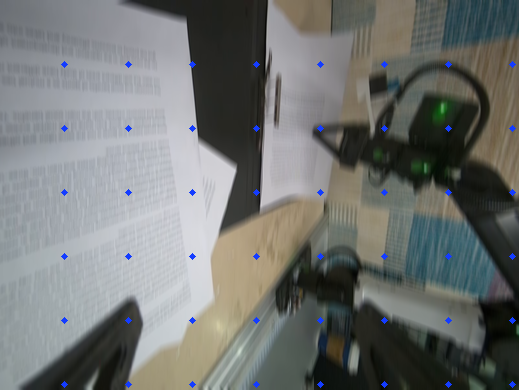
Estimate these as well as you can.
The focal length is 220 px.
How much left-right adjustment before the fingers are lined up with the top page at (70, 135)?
Left: 0.126 meters
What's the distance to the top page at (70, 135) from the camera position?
0.152 meters
